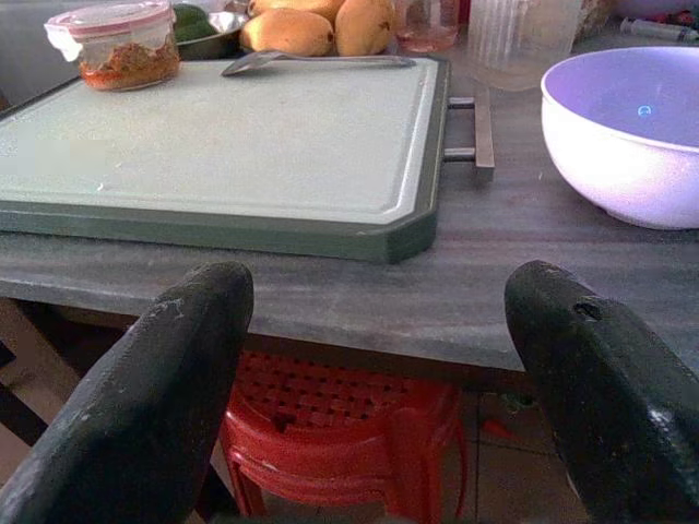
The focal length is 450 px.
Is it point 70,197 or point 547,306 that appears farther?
point 70,197

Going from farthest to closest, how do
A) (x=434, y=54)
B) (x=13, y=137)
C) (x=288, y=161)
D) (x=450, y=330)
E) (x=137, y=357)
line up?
(x=434, y=54)
(x=13, y=137)
(x=288, y=161)
(x=450, y=330)
(x=137, y=357)

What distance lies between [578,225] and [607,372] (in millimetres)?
197

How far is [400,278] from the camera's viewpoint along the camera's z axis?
220 millimetres

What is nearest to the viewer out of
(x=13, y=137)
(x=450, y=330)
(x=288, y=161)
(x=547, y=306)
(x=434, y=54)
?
(x=547, y=306)

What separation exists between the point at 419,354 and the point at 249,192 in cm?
13.2

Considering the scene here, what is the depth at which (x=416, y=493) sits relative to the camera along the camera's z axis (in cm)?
51.7

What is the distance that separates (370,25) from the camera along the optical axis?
0.456 meters

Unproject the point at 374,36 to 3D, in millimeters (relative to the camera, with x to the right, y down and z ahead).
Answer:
(21, -238, 461)

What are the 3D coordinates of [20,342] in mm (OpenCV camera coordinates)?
(-266, 62, 352)

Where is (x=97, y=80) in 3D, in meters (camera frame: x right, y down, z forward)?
(-0.237, -0.171, 0.407)

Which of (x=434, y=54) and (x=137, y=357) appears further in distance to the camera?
(x=434, y=54)

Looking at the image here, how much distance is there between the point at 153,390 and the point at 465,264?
0.608ft

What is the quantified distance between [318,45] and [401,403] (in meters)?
0.376

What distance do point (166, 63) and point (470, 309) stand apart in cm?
38.4

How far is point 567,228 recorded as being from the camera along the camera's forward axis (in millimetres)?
237

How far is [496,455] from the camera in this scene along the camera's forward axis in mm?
856

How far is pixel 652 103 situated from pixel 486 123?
97mm

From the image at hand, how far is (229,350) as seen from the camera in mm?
85

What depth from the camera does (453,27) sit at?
490 mm

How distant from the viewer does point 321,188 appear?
250 mm

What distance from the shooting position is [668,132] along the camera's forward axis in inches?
10.30

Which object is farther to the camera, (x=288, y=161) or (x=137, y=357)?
(x=288, y=161)
